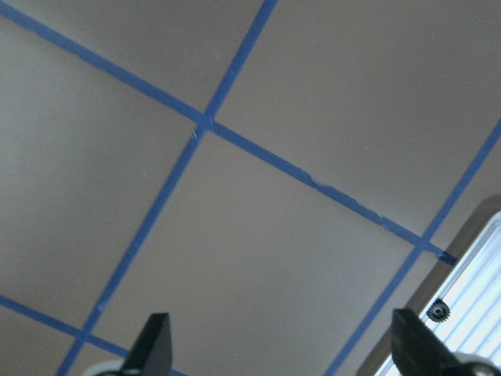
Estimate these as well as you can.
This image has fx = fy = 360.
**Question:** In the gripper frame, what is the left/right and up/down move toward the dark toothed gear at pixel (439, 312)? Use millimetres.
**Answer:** right 175, then down 89

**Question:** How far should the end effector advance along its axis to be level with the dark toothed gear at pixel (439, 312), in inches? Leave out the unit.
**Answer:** 7.7

